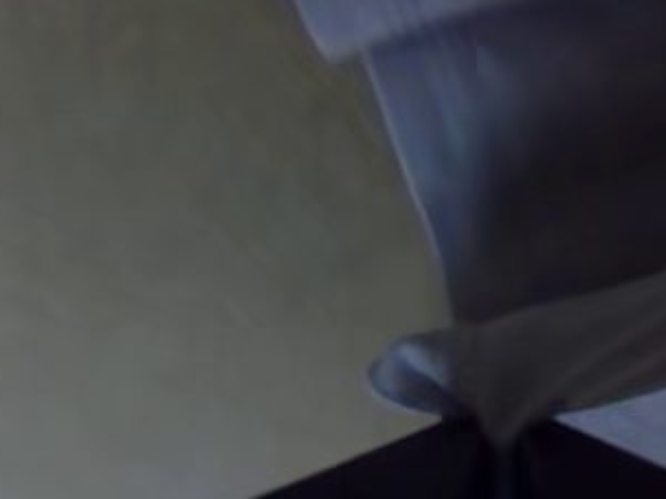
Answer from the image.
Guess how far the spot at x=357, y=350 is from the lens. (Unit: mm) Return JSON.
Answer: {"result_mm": 151}
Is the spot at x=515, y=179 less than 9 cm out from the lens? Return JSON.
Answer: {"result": false}
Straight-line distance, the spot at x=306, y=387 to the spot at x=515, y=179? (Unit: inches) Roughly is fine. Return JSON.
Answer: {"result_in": 2}
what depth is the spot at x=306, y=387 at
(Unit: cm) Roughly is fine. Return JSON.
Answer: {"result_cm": 15}
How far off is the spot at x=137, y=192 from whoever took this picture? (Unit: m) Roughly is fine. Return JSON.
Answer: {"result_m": 0.16}
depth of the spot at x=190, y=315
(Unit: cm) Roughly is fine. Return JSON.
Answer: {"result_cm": 16}
